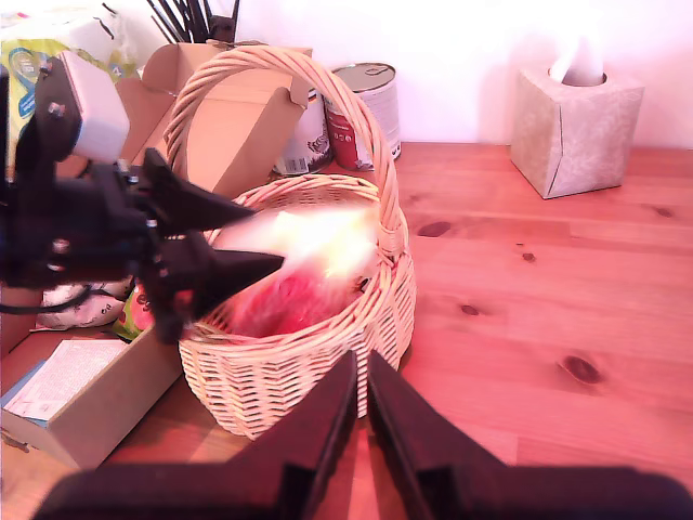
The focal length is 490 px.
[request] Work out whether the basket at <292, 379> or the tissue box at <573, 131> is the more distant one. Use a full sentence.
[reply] As for the basket at <292, 379> and the tissue box at <573, 131>, the farther away is the tissue box.
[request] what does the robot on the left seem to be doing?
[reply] moving items into or out of a basket
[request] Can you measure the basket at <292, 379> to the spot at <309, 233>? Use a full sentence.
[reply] Going straight from the basket at <292, 379> to the spot at <309, 233> covers 136 millimetres.
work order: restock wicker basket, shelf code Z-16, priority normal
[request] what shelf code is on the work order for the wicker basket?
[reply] the shelf code is Z-16.
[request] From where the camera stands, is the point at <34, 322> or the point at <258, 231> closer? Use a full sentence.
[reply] Between the point at <34, 322> and the point at <258, 231>, the one more in the foreground is the point at <258, 231>.
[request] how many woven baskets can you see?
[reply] there is one woven basket.
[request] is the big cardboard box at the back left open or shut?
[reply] it's open, with its flaps up.
